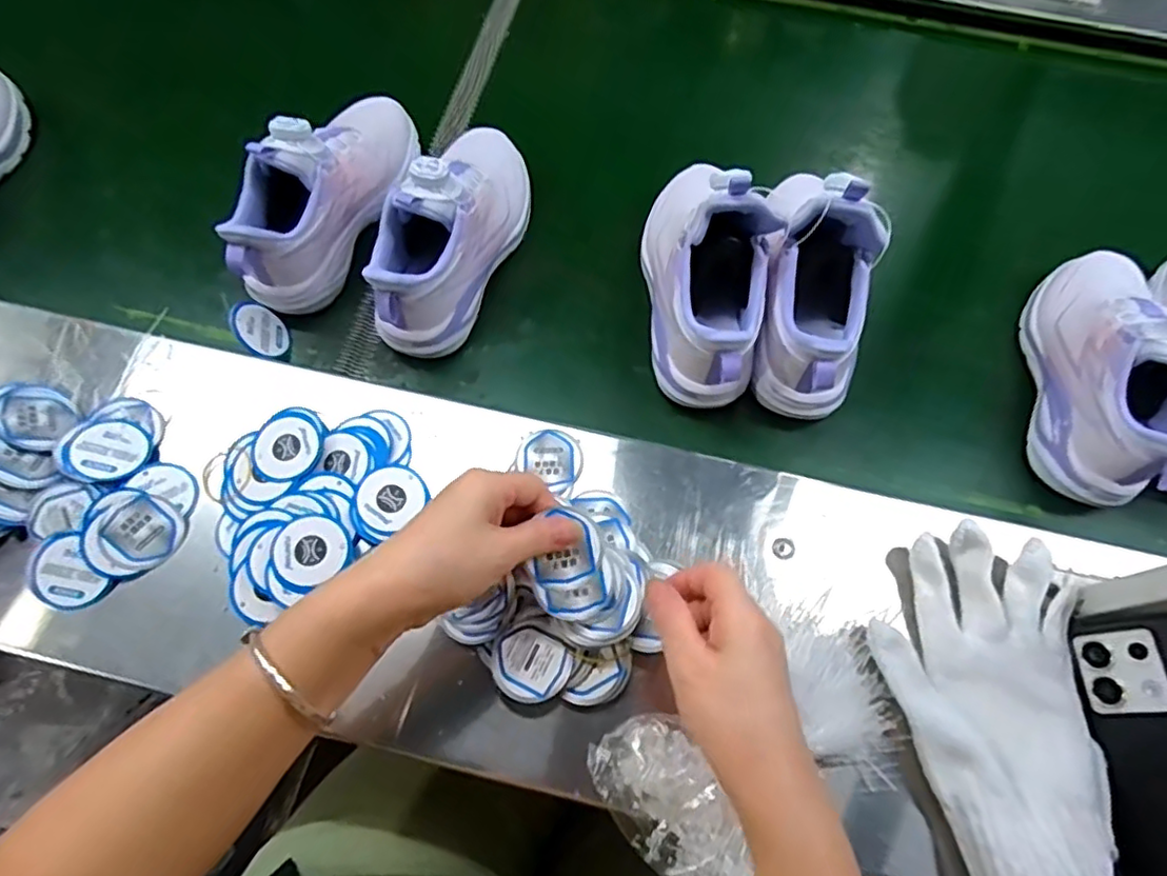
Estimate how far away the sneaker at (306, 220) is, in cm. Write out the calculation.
Edges: (387, 96), (265, 307)
Actual span parallel to the image plane ≈ 19.8 cm
Span in the image = √((387 − 265)² + (307 − 96)²) = 244 px
Focal length ≈ 660 px
Distance = focal length × actual span / span in the image = 660 × 19.8 / 244 = 53.6 cm
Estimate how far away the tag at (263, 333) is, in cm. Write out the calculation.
Edges: (229, 311), (290, 351)
Actual span parallel to the image plane ≈ 5.8 cm
Span in the image = √((290 − 229)² + (351 − 311)²) = 73 px
Distance = focal length × actual span / span in the image = 660 × 5.8 / 73 = 52.4 cm
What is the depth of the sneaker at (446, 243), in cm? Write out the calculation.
Edges: (501, 131), (384, 342)
Actual span parallel to the image plane ≈ 19.5 cm
Span in the image = √((501 − 384)² + (342 − 131)²) = 241 px
Distance = focal length × actual span / span in the image = 660 × 19.5 / 241 = 53.4 cm
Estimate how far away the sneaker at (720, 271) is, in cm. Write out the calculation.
Edges: (735, 168), (684, 406)
Actual span parallel to the image plane ≈ 18.8 cm
Span in the image = √((735 − 684)² + (406 − 168)²) = 243 px
Distance = focal length × actual span / span in the image = 660 × 18.8 / 243 = 51.1 cm
